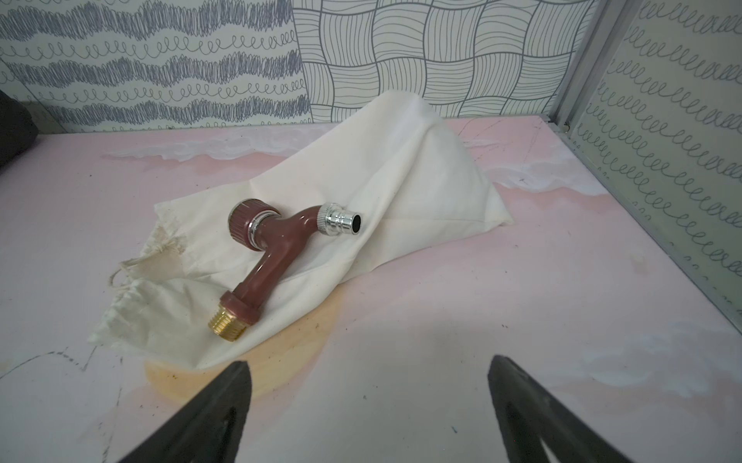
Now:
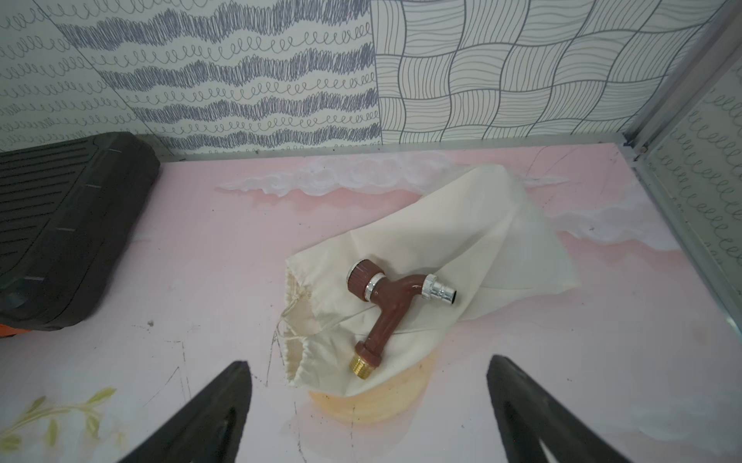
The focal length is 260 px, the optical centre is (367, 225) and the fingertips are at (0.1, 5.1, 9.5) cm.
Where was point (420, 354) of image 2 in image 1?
[313, 299]
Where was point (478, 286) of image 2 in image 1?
[384, 209]
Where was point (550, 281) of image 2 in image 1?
[473, 210]
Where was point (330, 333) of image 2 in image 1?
[187, 281]
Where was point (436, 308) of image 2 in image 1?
[338, 245]
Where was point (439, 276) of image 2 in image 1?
[341, 207]
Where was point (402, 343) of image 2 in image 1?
[290, 290]
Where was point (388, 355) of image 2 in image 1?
[271, 309]
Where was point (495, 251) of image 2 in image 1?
[405, 169]
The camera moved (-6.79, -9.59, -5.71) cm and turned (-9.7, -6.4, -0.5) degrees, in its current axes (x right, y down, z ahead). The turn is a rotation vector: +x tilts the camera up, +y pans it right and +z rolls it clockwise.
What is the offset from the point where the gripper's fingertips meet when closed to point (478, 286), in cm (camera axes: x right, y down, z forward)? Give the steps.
In image 1: (384, 209)
Lens distortion: small
Corrected for the turn = (384, 209) rotated by (9.7, 6.4, 0.5) degrees = (415, 164)
Parallax in y = 164 − 286 = -122 px
Pixels from centre = 164 − 225 = -61 px
Depth = (focal length × move down − pixels from centre × move ahead) ÷ parallax = (260 × (-9.59) − (-61) × (-5.71)) ÷ (-122) = (-2493.4 − 348.31) ÷ (-122) = -2841.71 ÷ (-122) = 23.3 cm
Right of the camera ≈ 10.0 cm
Down from the camera ≈ 5.0 cm
From the fingertips = (right, down, depth) − fingertips = (10.0, 5.0, 23.3) − (0.1, 5.1, 9.5) = (9.9, -0.1, 13.8) cm
Between the fingers? no
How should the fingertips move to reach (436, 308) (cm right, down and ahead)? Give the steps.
In image 1: (338, 245)
Lens distortion: small
Corrected for the turn = (338, 245) rotated by (9.7, 6.4, 0.5) degrees = (367, 201)
Parallax in y = 201 − 308 = -107 px
Pixels from centre = 201 − 225 = -24 px
Depth = (focal length × move down − pixels from centre × move ahead) ÷ parallax = (260 × (-9.59) − (-24) × (-5.71)) ÷ (-107) = (-2493.4 − 137.04) ÷ (-107) = -2630.44 ÷ (-107) = 24.6 cm
Right of the camera ≈ 6.6 cm
Down from the camera ≈ 7.3 cm
From the fingertips = (right, down, depth) − fingertips = (6.6, 7.3, 24.6) − (0.1, 5.1, 9.5) = (6.5, 2.2, 15.1) cm
Between the fingers? no
